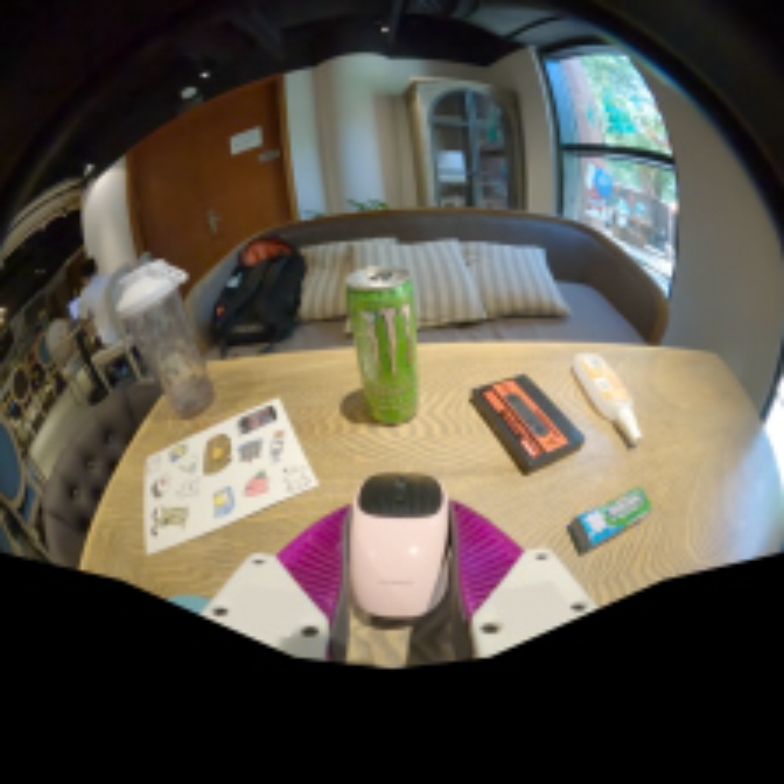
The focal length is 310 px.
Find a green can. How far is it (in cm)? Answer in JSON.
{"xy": [383, 316], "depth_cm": 24.4}
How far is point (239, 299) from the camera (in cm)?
103.4
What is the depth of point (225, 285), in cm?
110.9
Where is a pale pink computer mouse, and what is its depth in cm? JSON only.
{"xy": [397, 537], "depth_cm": 12.3}
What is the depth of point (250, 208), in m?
2.243
